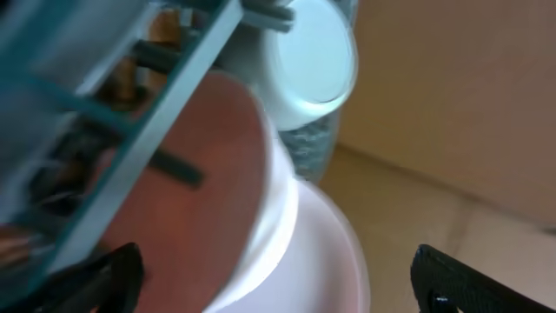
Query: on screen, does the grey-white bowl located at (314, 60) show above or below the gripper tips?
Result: In the shot, the grey-white bowl located at (314, 60) is above the gripper tips.
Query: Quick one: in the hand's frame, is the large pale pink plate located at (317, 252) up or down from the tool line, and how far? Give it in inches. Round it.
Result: Down 4 inches.
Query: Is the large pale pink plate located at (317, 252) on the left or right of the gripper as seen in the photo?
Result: Right.
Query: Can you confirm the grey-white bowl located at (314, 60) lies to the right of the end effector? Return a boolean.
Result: True
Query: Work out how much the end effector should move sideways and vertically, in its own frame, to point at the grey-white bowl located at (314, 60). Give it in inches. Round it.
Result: Right 1 inch; up 2 inches.
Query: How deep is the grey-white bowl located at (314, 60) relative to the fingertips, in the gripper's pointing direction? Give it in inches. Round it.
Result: 6 inches.
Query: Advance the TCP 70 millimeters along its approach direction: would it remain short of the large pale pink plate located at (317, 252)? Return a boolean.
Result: True
